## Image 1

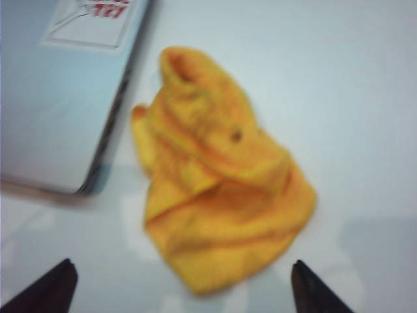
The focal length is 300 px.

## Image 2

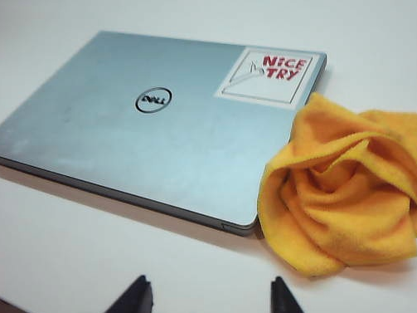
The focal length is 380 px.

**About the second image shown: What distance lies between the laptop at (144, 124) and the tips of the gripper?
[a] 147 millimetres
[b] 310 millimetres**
b

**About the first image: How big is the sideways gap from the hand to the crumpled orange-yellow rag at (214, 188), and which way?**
8 millimetres to the right

